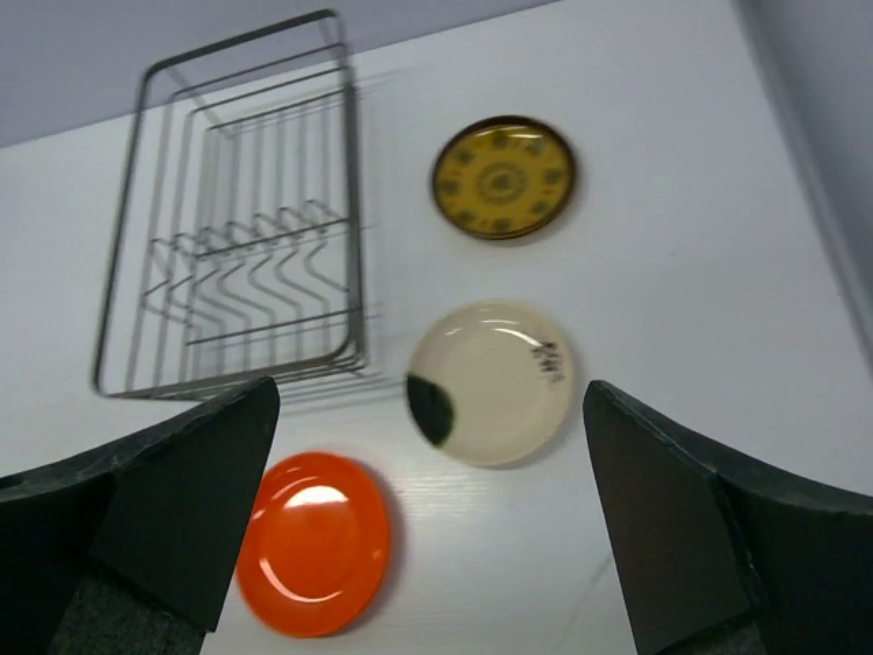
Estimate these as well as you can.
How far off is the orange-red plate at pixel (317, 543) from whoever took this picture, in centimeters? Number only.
47.9

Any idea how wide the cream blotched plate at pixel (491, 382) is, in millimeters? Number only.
155

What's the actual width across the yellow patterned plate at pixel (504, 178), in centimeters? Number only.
14.7

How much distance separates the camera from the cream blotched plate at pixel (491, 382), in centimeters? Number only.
49.6

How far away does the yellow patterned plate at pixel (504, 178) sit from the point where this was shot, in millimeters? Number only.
564

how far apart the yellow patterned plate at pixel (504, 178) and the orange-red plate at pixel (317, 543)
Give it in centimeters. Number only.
40.2

